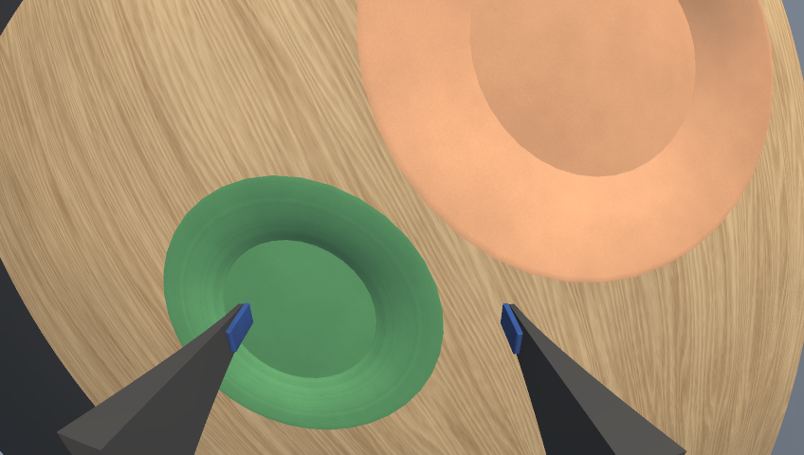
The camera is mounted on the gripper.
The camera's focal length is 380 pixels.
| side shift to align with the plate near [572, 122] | Right 3 inches. |
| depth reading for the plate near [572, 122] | 6 inches. |
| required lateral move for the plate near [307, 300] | Left. |
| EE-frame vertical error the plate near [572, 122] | Up 3 inches. |
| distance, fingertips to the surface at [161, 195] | 5 inches. |
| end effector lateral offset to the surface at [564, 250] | Right 3 inches. |
